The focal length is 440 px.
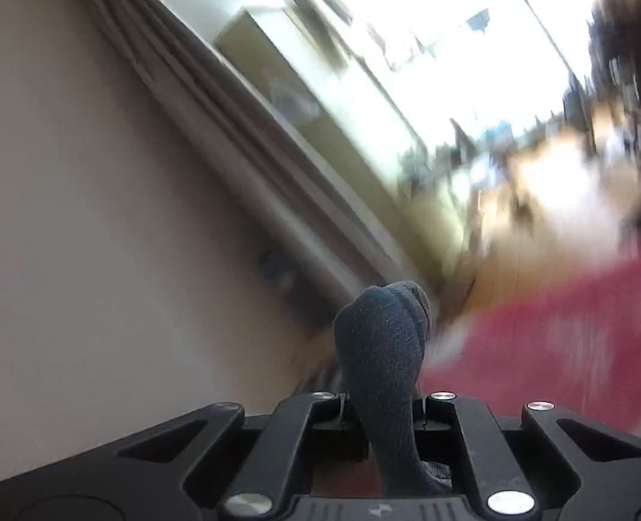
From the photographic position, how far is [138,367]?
1379mm

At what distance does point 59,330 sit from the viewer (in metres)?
1.243

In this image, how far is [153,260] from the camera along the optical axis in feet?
5.193

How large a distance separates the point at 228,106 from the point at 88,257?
0.788m

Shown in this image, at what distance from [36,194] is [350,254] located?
123.1cm

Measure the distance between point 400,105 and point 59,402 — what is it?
2.301m

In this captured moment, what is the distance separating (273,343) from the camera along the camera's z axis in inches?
70.70

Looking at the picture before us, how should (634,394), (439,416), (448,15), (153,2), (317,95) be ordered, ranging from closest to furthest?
(439,416)
(634,394)
(153,2)
(317,95)
(448,15)

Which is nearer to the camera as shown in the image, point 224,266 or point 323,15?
point 224,266

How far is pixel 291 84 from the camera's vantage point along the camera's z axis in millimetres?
1983

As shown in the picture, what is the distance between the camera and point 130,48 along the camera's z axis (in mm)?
1675

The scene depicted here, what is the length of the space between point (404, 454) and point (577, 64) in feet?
10.577

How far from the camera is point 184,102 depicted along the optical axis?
171.3 centimetres

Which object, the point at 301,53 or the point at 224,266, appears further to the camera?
the point at 301,53

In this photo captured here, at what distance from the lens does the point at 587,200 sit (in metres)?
1.885

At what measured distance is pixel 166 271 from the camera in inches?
63.06

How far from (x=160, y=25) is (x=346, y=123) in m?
0.982

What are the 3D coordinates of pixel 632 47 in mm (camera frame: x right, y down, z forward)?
(1269, -915, 1395)

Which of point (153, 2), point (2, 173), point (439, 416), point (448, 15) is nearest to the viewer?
point (439, 416)

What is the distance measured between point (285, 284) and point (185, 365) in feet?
1.688

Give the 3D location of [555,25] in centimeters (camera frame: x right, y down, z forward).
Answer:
(152.4, -160.7, 242.8)

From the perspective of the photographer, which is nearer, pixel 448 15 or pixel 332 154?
pixel 332 154

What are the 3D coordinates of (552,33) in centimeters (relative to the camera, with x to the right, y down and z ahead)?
(151.0, -155.6, 246.2)
